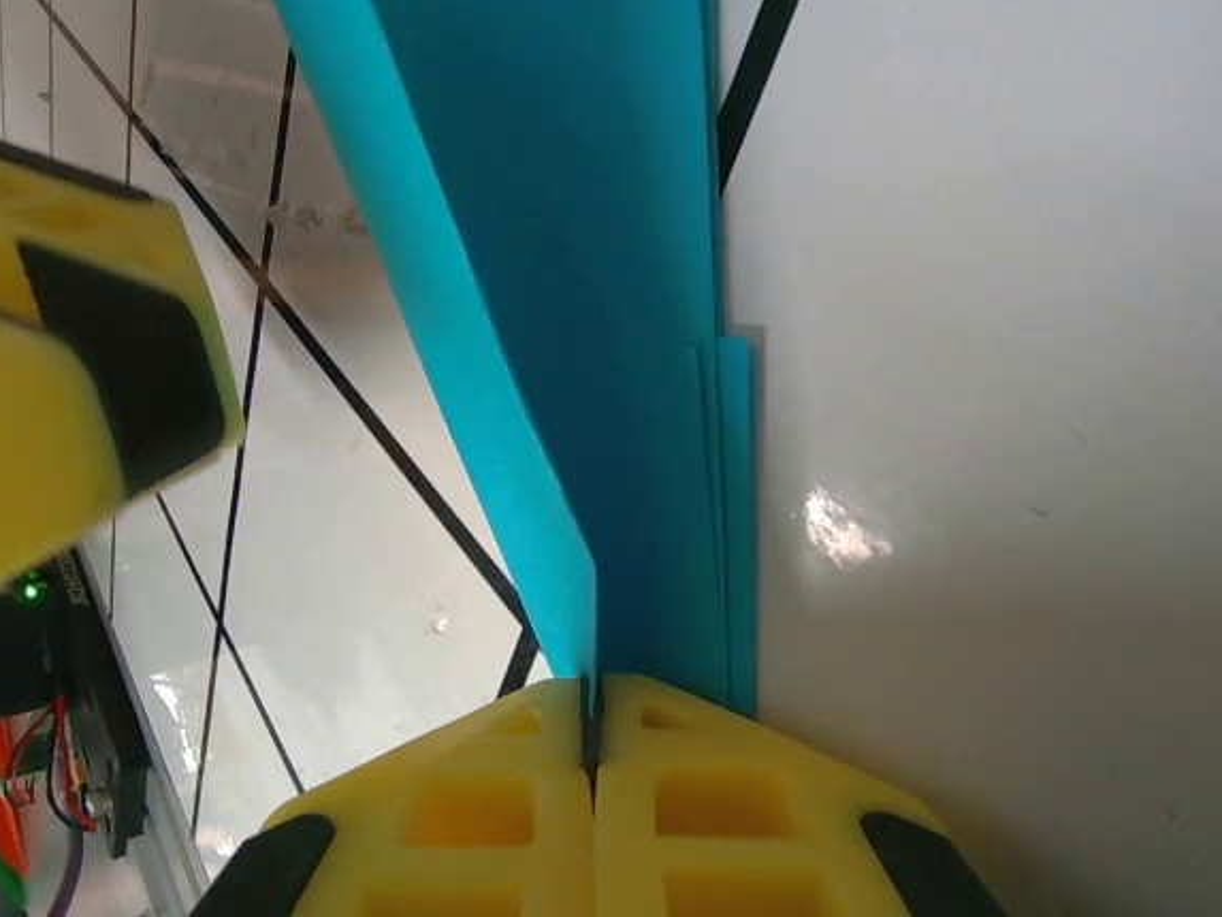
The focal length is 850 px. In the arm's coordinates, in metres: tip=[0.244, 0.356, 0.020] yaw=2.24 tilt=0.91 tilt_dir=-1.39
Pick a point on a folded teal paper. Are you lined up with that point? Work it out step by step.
Folded teal paper: at (555, 259)
Where the gripper would land if lowered vertically: (651, 701)
Error right in the picture ≈ 0.001 m
Error up in the picture ≈ 0.050 m
Picture right, in the arm's axes = (cos(yaw), sin(yaw)) = (cos(2.24), sin(2.24)) = (-0.620, 0.784)
Picture up, in the arm's axes = (-sin(yaw), cos(yaw)) = (-0.784, -0.620)
Move = error right × picture right + error up × picture up = 0.001 × (-0.620, 0.784) + 0.050 × (-0.784, -0.620) = (-0.040, -0.030) m
New position = tip + move = (0.244, 0.356) + (-0.040, -0.030) = (0.204, 0.326) m
Length of the move = √((-0.040)² + (-0.030)²) = 0.050 m
Lined up (within 0.02 m)? 0.050 ≥ 0.02, so no
